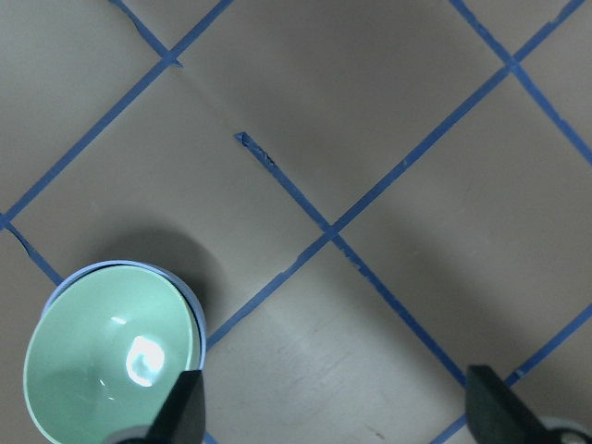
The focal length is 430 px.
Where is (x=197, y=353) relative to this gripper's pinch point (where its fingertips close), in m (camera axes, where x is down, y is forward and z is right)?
(0.054, 0.208, -0.099)

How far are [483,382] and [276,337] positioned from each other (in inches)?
13.06

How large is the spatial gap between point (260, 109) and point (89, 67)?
17.9 centimetres

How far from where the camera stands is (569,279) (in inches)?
17.12

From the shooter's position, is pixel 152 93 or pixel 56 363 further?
pixel 152 93

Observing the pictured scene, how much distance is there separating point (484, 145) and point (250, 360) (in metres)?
0.324

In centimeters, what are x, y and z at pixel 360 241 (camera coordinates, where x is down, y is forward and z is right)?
(1.9, 43.8, 6.3)

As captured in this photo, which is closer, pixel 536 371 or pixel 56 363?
pixel 56 363

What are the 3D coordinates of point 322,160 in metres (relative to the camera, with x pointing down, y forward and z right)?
(-0.064, 0.434, 0.024)

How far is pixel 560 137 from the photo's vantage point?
0.426m

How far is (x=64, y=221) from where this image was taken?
44.4cm

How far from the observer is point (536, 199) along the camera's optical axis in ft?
1.413

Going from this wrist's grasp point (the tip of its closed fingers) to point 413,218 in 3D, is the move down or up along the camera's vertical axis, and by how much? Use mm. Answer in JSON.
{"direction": "up", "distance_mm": 62}

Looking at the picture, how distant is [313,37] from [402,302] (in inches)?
11.09

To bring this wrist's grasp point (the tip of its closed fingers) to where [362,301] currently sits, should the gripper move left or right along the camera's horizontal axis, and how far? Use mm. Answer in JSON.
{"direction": "right", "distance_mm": 53}

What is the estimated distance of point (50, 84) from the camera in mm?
436

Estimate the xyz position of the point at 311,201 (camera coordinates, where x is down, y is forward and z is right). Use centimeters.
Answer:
(-2.3, 43.7, 1.3)

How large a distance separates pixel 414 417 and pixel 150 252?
325mm

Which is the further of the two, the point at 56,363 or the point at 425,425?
the point at 425,425

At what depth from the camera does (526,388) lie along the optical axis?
1.452ft

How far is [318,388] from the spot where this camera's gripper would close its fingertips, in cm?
31.0

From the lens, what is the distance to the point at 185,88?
0.433 m

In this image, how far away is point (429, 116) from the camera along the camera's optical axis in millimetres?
428

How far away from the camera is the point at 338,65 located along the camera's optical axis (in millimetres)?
428

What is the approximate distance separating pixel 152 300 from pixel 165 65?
0.777ft
